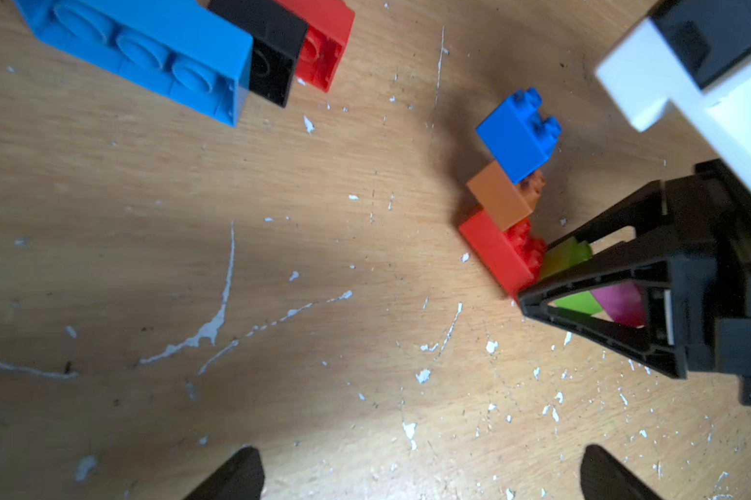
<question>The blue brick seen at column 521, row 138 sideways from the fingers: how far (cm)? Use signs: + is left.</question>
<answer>-4.9</answer>
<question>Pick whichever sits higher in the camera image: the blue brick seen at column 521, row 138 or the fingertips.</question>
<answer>the blue brick seen at column 521, row 138</answer>
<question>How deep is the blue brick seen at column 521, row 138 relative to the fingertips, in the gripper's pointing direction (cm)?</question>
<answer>9.7</answer>
